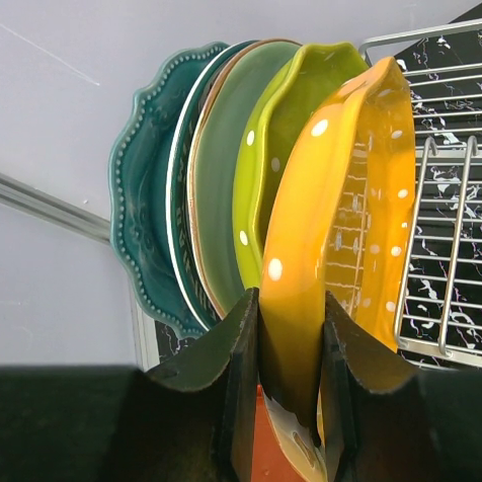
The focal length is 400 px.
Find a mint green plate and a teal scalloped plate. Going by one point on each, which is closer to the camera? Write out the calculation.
Mint green plate: pixel (221, 124), depth ≈ 18.7 cm
Teal scalloped plate: pixel (142, 146), depth ≈ 21.1 cm
Depths: 18.7 < 21.1
Closer to the camera: mint green plate
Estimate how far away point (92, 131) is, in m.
0.566
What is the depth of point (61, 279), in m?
0.621
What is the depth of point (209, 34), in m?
0.498
